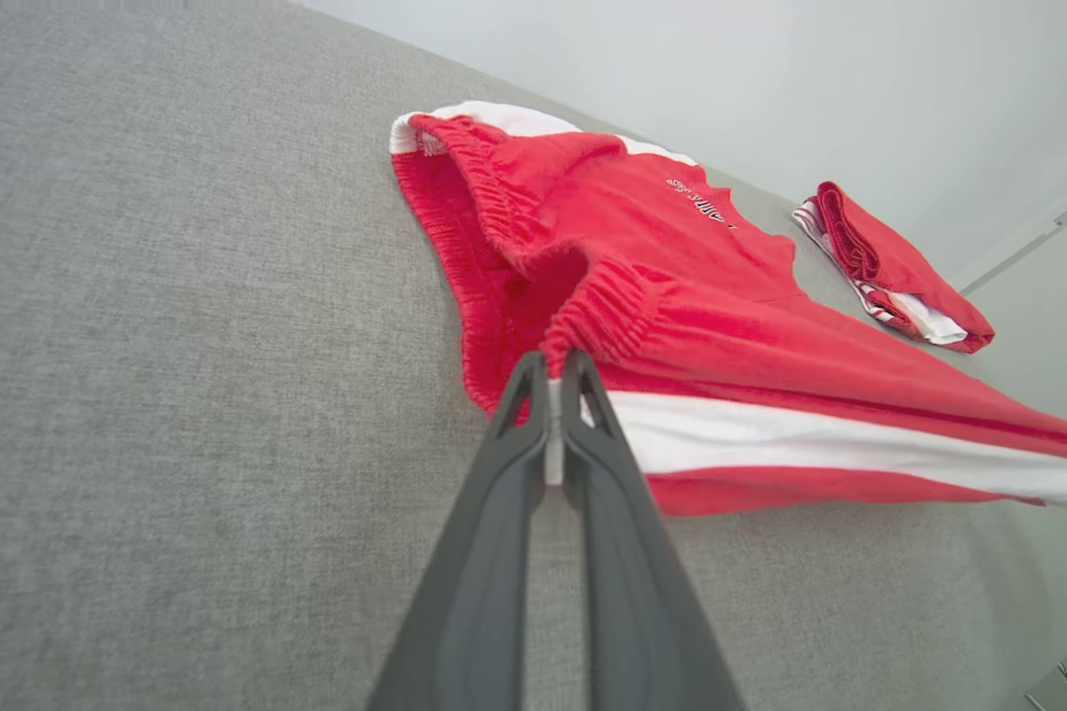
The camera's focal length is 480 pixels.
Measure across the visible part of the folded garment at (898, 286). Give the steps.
Actual span ~ 19.9 cm
Edges: (809, 197), (964, 352)
Span in the image = sqrt((964 - 809)**2 + (352 - 197)**2) = 219 px
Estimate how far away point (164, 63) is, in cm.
19.0
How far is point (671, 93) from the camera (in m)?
0.554
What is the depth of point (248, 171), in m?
0.175
